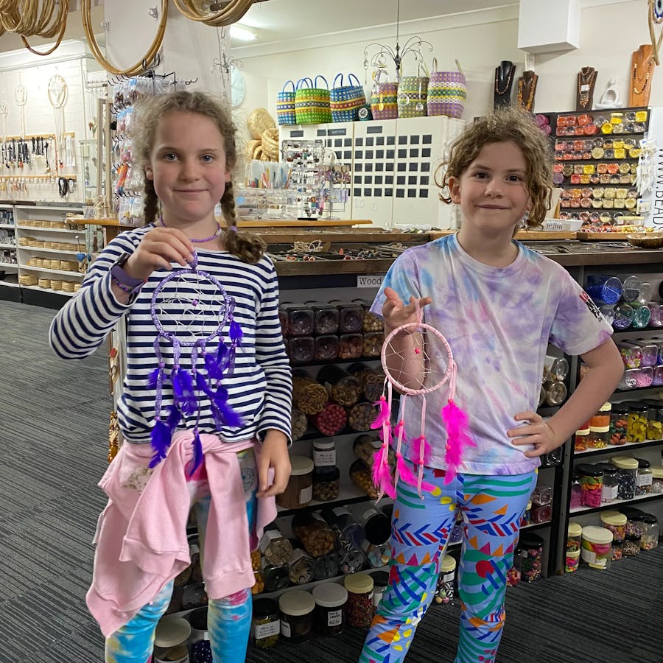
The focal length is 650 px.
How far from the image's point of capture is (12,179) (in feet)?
32.3

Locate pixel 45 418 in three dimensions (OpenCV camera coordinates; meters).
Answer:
(-1.99, 0.61, 4.50)

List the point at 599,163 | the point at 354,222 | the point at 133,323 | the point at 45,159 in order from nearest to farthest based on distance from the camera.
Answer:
the point at 133,323
the point at 354,222
the point at 599,163
the point at 45,159

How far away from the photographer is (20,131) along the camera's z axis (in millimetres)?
9680

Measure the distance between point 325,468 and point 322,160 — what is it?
8.53 feet

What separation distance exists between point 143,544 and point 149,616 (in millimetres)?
182

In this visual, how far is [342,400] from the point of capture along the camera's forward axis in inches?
87.7

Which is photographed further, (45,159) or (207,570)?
(45,159)

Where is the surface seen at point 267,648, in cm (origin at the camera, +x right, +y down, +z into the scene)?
(-22, 107, 219)

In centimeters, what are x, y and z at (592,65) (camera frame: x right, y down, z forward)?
(274, -280, 679)

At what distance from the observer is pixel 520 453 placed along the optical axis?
156 centimetres

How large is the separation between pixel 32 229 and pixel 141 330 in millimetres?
8434

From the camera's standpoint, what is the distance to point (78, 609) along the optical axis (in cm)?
239

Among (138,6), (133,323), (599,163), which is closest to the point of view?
(133,323)

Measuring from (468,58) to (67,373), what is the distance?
19.3 ft

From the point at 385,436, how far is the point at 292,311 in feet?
2.54

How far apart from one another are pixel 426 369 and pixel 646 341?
5.55ft

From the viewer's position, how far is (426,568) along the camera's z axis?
1.57 meters

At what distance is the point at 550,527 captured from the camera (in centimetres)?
268

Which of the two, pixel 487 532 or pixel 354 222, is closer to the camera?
pixel 487 532

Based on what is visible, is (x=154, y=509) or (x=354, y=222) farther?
(x=354, y=222)

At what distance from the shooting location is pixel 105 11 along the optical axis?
2.90 meters

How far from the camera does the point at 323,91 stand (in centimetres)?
764
